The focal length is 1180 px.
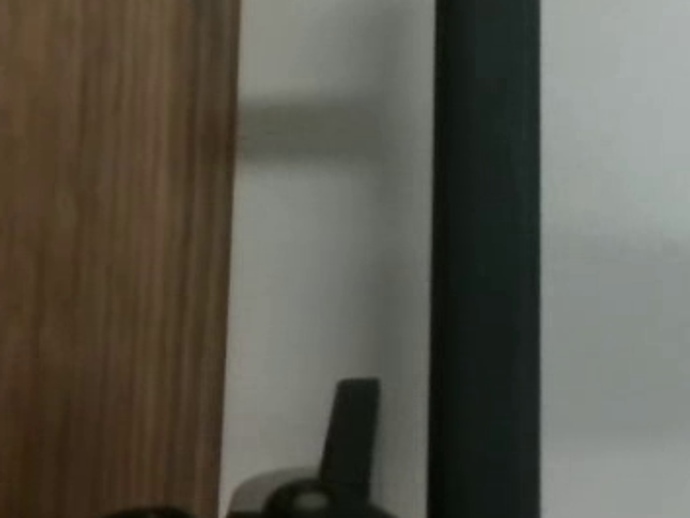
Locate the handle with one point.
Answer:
(484,125)

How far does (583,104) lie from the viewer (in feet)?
0.764

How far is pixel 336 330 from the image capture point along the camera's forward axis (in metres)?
0.235

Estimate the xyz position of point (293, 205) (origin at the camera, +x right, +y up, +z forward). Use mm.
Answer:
(-10, 11, 239)

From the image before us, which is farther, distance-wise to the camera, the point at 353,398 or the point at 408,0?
the point at 408,0

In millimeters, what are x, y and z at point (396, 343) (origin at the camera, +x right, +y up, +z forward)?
(10, -17, 233)

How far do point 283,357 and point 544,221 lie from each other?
2.30 inches

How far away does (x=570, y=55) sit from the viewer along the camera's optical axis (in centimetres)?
23.4

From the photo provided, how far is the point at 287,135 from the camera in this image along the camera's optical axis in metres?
0.241

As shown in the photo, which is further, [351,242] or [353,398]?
[351,242]

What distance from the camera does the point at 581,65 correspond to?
9.20 inches

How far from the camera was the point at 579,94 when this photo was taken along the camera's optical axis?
233 mm

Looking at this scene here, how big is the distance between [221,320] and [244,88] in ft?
0.162

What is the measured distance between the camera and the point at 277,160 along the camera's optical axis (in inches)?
9.49

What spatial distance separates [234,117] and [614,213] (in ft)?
0.257

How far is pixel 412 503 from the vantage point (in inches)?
9.07
